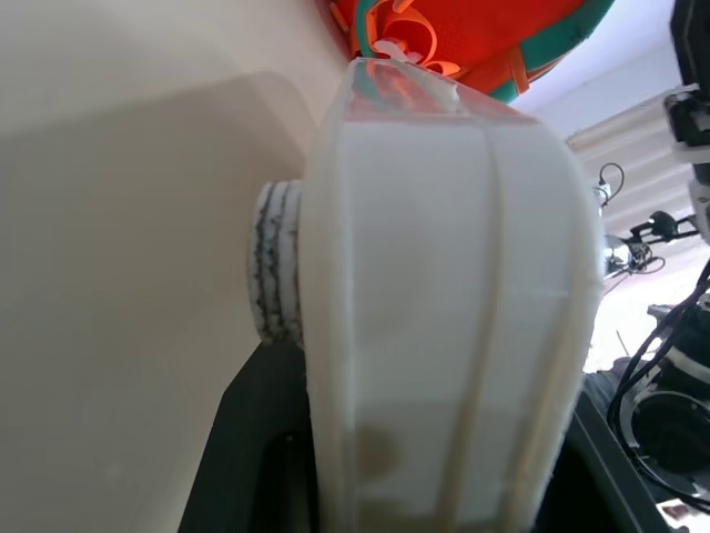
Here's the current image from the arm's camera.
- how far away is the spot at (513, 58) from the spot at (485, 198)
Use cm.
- About 32.7 centimeters, straight-line.
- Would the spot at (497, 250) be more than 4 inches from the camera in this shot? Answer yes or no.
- no
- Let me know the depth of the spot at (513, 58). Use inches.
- I'd estimate 12.8 inches.
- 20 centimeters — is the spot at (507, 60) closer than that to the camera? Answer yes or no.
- no
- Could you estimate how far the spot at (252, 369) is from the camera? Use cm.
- The depth is 7.1 centimeters.
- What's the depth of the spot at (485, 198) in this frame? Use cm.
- It's roughly 5.3 centimeters from the lens.
